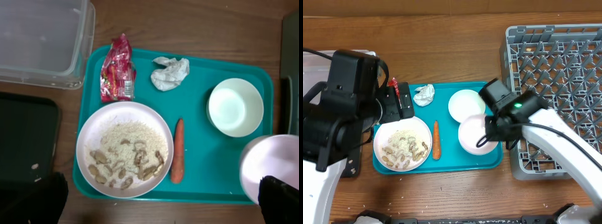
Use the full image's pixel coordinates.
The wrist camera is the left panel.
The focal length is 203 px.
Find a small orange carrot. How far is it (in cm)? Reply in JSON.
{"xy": [177, 160], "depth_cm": 40.0}
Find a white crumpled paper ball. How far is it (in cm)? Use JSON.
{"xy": [169, 73], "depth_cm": 39.1}
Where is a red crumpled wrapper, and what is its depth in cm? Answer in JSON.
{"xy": [117, 68], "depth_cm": 39.8}
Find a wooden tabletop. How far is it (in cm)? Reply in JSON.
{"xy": [213, 25], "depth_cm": 46.9}
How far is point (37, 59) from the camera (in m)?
0.397
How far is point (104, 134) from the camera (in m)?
0.398
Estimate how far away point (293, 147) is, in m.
0.336
